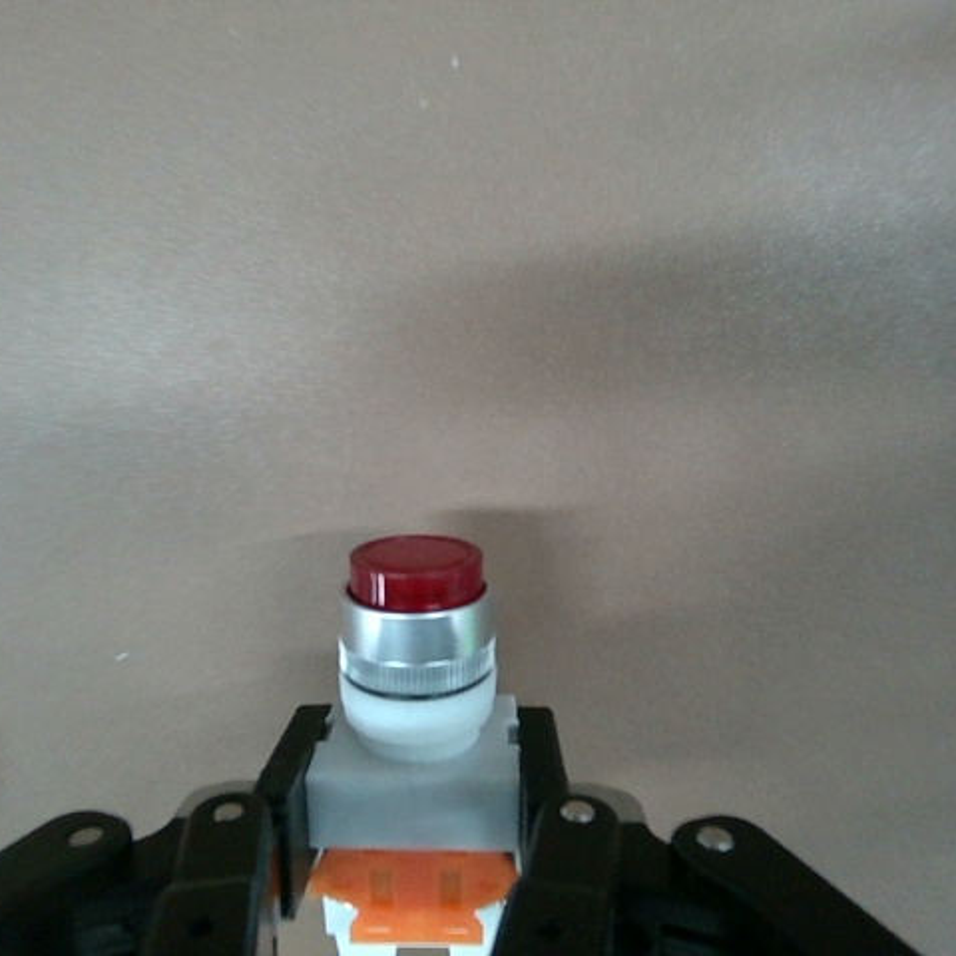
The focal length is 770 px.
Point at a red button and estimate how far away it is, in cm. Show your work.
Pixel: (409, 572)
Opposite edges: (351, 574), (482, 574)
Size in pixels = 482 − 351 = 131 px
Physical size ≈ 2.2 cm
Depth = focal length × physical size / size in pixels = 770 × 2.2 / 131 = 12.9 cm
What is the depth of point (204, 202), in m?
0.158
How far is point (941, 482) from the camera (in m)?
0.164
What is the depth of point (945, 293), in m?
0.156
